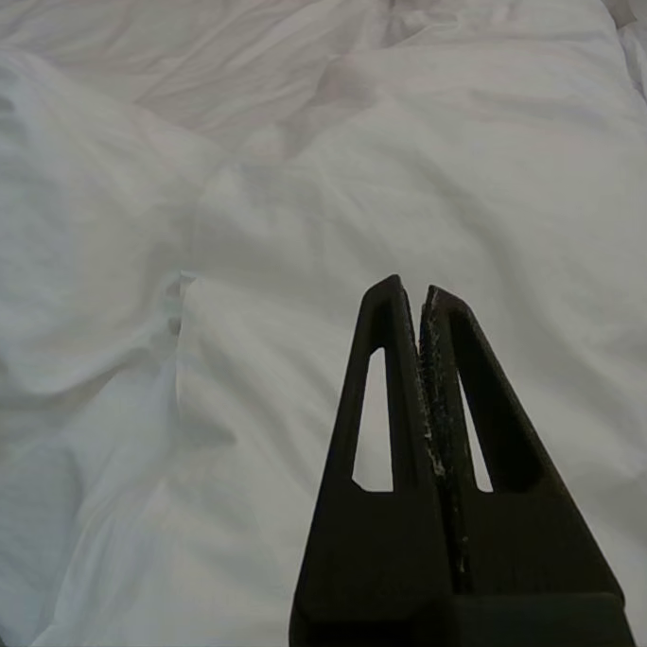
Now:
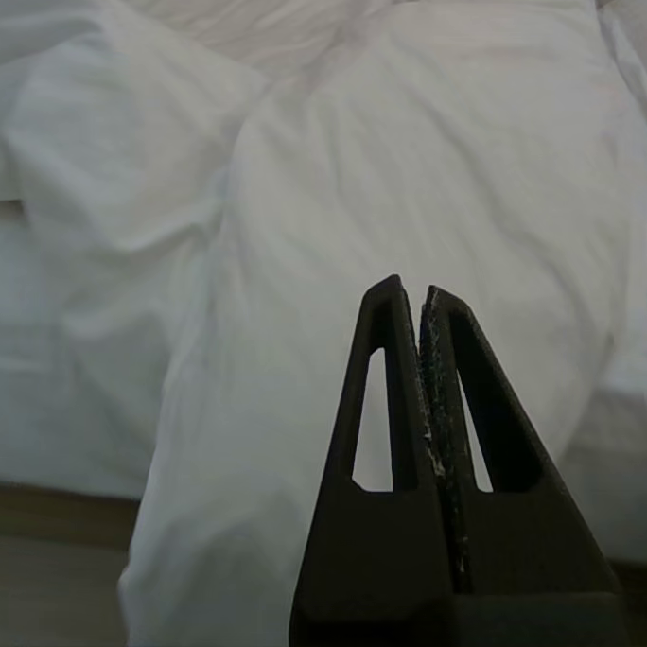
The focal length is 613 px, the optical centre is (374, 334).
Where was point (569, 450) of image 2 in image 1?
hidden
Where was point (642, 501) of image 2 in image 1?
out of view
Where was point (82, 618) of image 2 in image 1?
out of view
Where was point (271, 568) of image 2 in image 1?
out of view
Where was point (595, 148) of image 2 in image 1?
out of view
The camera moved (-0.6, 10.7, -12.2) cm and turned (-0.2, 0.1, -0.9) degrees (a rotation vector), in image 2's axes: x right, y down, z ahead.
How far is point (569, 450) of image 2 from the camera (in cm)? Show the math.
In image 1: hidden, so can't triangulate
Depth by eye ~ 52.3 cm
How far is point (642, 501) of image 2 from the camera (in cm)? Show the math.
In image 1: out of view, so can't triangulate
Depth by eye ~ 54.7 cm
